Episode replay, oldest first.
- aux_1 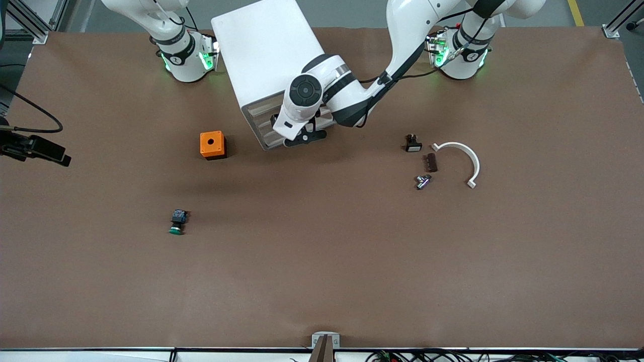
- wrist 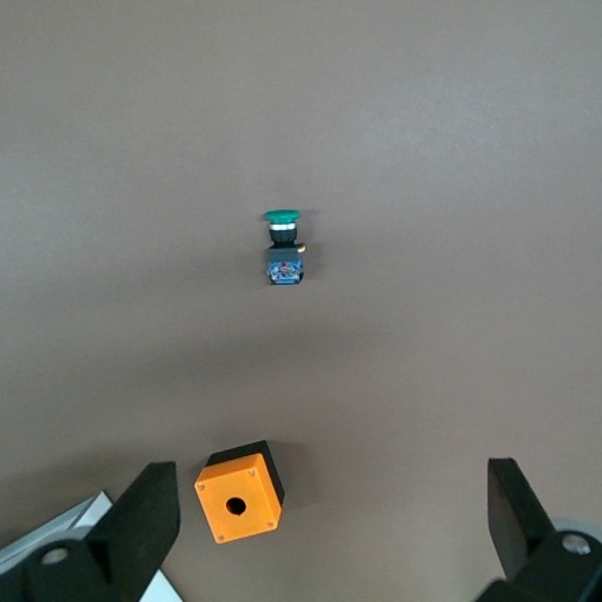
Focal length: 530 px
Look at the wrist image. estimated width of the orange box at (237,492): 87 mm
